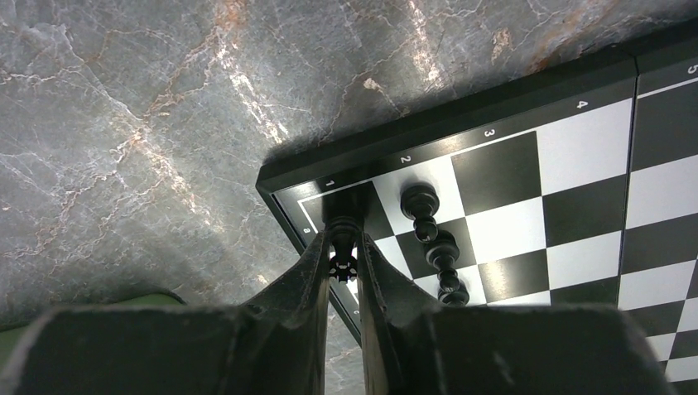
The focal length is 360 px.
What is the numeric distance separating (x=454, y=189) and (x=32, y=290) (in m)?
0.255

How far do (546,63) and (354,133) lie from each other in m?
0.076

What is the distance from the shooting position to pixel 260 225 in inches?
7.13

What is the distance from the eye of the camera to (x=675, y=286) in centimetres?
17.8

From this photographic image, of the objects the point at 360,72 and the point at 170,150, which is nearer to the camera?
the point at 360,72

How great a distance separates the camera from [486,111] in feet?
0.422

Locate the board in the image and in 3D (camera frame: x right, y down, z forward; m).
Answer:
(578,148), at (0.086, -0.018, 0.133)

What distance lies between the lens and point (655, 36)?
12.1 cm

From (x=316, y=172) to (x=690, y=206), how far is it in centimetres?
15.6

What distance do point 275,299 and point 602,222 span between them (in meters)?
0.147

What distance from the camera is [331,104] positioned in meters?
0.142

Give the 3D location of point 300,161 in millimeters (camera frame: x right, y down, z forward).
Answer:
(-20, -15, 147)

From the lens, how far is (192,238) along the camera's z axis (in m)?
0.187

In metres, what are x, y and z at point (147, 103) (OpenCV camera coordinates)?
(-0.081, -0.038, 0.143)

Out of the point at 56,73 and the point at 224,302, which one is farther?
the point at 224,302

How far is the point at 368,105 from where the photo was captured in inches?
5.59

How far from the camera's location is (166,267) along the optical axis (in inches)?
7.92

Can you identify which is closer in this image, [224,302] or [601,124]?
[601,124]
